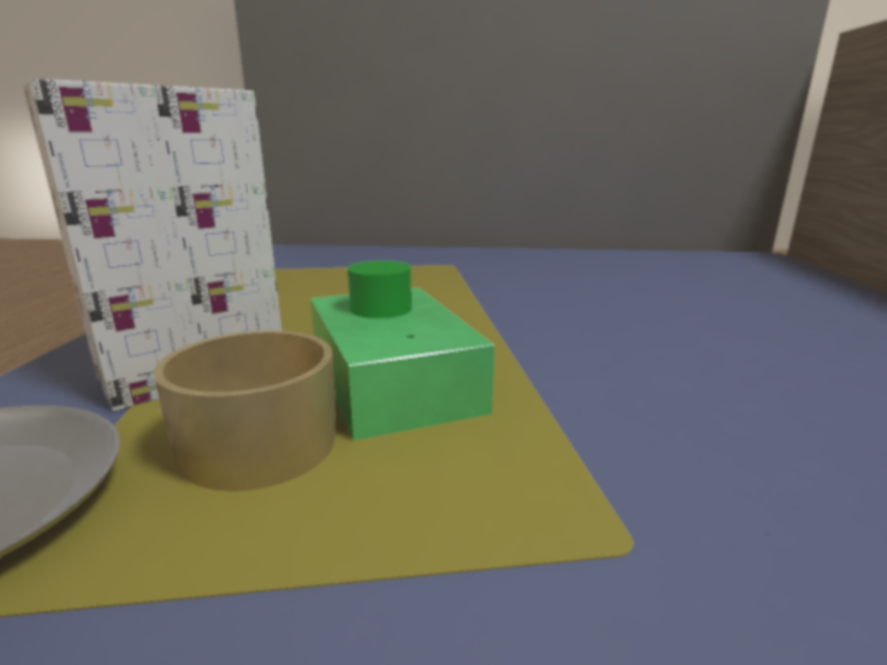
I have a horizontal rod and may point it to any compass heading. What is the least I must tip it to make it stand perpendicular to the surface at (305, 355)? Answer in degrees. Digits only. 0
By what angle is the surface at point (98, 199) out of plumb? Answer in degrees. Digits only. 0
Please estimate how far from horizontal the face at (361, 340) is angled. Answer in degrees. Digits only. 0
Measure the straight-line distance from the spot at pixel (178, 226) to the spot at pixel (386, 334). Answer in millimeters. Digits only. 135
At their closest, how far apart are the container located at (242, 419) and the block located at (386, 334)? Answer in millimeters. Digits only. 6
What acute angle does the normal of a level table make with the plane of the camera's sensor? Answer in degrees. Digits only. 20
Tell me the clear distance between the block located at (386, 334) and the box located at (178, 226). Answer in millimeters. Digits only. 23
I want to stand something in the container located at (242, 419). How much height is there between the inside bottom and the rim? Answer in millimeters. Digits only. 48
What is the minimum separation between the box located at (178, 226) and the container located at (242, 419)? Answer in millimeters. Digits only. 48
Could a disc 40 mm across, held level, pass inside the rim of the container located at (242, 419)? yep
